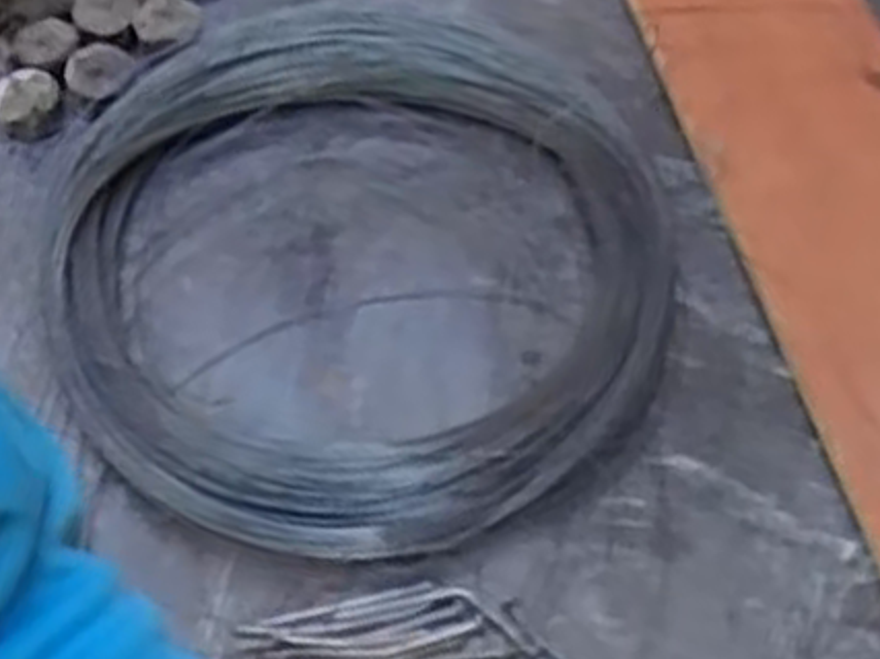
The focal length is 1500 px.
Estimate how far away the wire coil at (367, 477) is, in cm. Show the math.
Endpoints: (40, 286), (675, 286)
True size: about 30.6 cm
Apparent size = 675 - 40 = 635 px
Distance = focal length * true size / apparent size = 1500 * 30.6 / 635 = 72.3 cm
